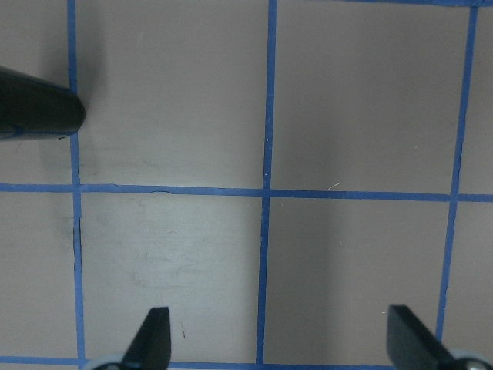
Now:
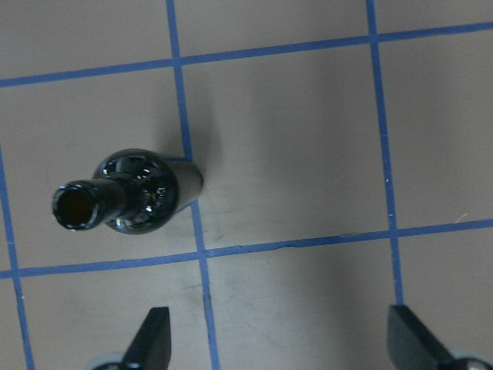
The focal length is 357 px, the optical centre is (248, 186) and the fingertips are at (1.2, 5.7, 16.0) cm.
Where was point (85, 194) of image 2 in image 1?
out of view
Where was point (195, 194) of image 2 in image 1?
[74, 125]
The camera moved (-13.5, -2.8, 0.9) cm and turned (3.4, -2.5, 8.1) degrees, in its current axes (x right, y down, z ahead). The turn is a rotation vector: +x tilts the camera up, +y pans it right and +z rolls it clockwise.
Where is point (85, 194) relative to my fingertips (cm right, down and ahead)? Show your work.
Match in image 1: out of view, so can't triangulate
Estimated depth ≈ 19.8 cm
Right of the camera = (x − centre x) × depth / focal length = (85 − 248) × 19.8 / 357 = -9.0 cm
Down from the camera = (y − centre y) × depth / focal length = (194 − 186) × 19.8 / 357 = 0.4 cm
Offset = (right, down, depth) − fingertips = (-9.0, 0.4, 19.8) − (1.2, 5.7, 16.0) = (-10.2, -5.3, 3.8) cm
Is that point where the fingertips would close? no
